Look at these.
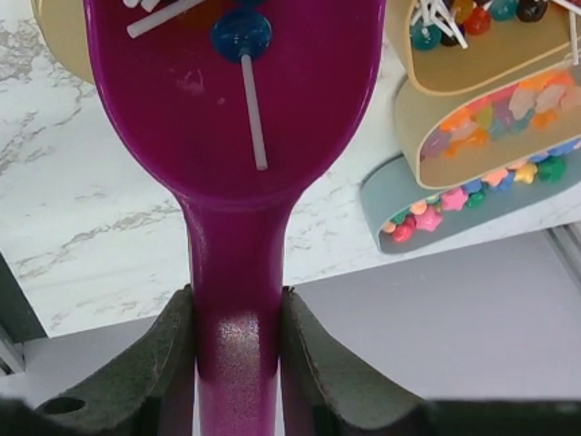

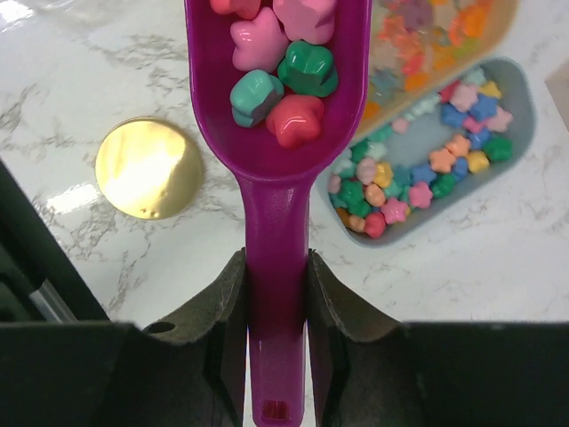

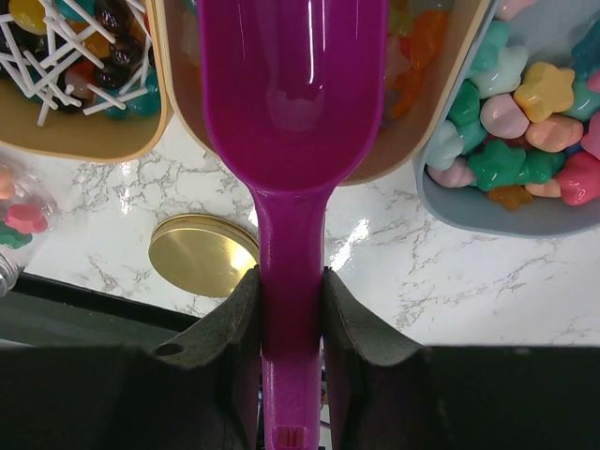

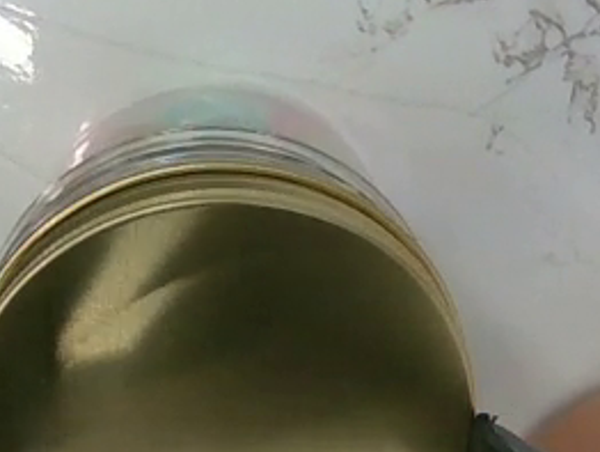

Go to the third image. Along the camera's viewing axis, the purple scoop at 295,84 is 11.0 cm out.
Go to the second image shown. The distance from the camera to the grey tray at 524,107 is 29.3 cm.
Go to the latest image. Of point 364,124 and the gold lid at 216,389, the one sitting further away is point 364,124.
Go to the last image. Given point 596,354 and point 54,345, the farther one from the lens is point 596,354.
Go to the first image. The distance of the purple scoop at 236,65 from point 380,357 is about 57.4 cm.
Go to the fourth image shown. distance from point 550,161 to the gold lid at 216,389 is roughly 11.1 cm
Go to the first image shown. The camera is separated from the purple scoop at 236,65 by 10.9 cm.
